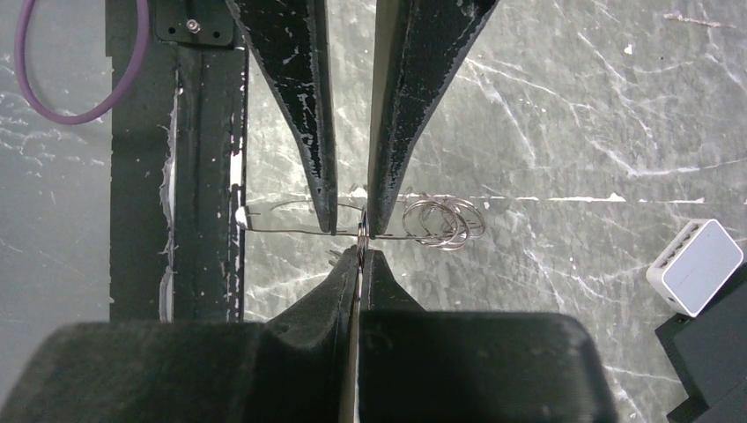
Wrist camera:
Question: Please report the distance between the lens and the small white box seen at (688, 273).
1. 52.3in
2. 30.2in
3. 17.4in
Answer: 3

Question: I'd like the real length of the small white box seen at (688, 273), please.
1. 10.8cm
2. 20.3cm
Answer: 1

